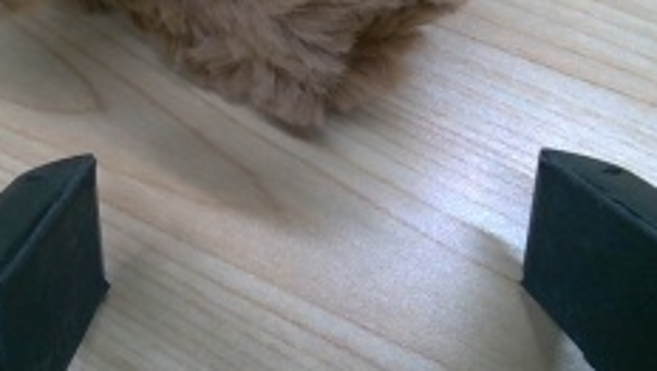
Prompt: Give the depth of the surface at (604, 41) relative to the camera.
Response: ~0.134 m

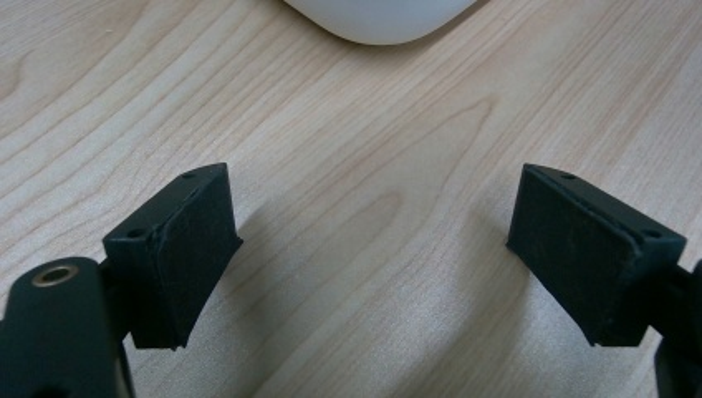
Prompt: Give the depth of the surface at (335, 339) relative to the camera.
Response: ~0.092 m

